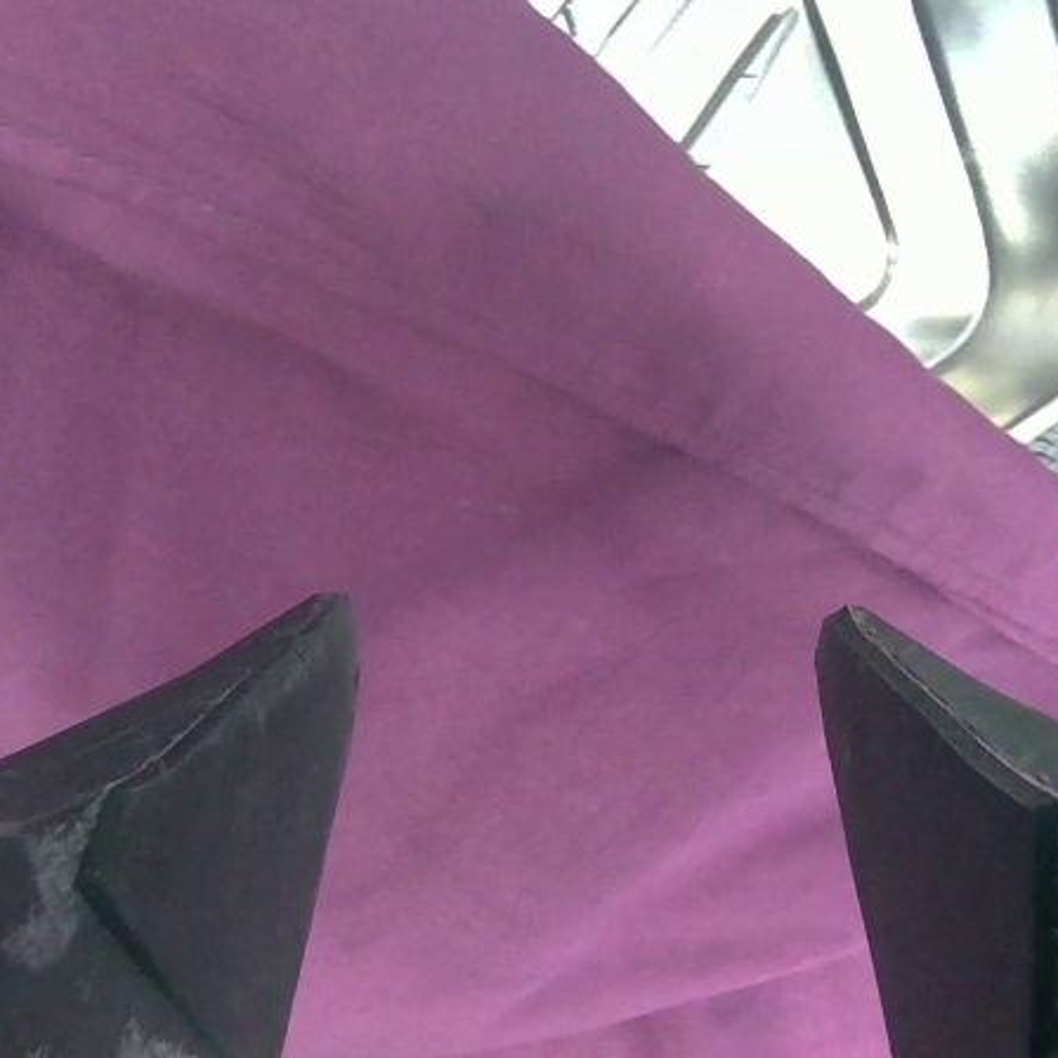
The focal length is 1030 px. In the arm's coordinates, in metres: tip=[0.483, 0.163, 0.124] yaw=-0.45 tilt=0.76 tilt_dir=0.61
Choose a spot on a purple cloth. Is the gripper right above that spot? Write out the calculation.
Purple cloth: at (187, 289)
Where the gripper would land: (468, 540)
Gap right in the image ≈ -0.047 m
Gap up in the image ≈ 0.048 m
Image right, in the arm's axes = (cos(yaw), sin(yaw)) = (cos(-0.45), sin(-0.45)) = (0.900, -0.435)
Image up, in the arm's axes = (-sin(yaw), cos(yaw)) = (0.435, 0.900)
Move = gap right × image right + gap up × image up = -0.047 × (0.900, -0.435) + 0.048 × (0.435, 0.900) = (-0.021, 0.064) m
Goal = tip + move = (0.483, 0.163) + (-0.021, 0.064) = (0.462, 0.227) m
Distance to move = √((-0.021)² + 0.064²) = 0.067 m
Lined up (within 0.02 m)? 0.067 ≥ 0.02, so no
